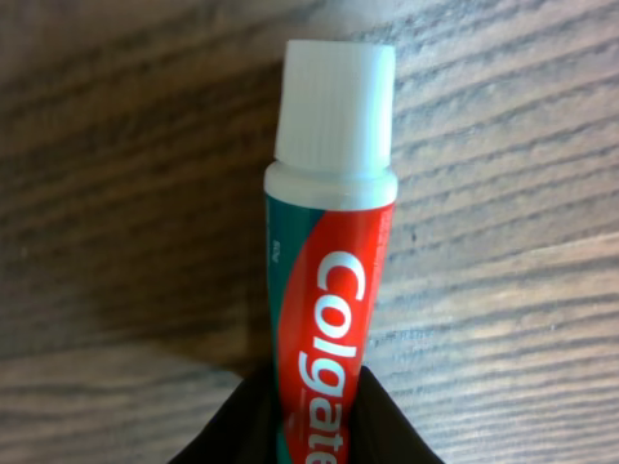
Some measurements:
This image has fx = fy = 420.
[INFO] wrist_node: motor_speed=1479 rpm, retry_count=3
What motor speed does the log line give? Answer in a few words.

1479 rpm

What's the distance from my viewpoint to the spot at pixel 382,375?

Close to 10.2 centimetres.

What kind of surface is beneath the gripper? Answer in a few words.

A wood-grain surface

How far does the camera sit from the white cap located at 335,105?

Estimated at 6.3 centimetres.

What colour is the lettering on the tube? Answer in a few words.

White

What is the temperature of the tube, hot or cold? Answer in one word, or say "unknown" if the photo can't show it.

Unknown

